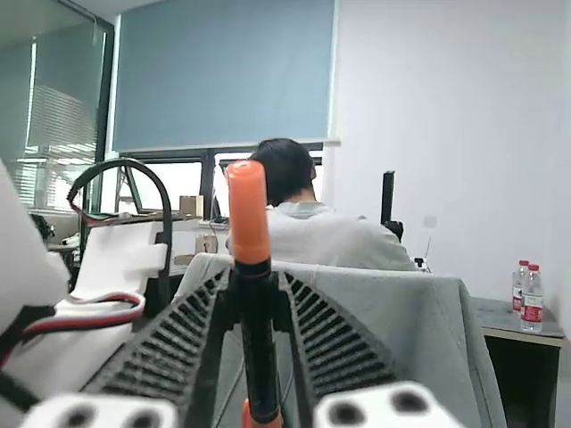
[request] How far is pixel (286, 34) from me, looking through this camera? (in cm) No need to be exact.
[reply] 223
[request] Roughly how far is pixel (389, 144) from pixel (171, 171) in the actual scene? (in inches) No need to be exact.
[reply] 56
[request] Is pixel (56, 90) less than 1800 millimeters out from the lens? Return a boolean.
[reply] false
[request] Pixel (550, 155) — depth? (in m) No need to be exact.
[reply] 1.60
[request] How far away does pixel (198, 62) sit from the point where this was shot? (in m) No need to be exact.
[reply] 2.52
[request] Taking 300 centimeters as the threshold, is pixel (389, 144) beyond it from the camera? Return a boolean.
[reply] false
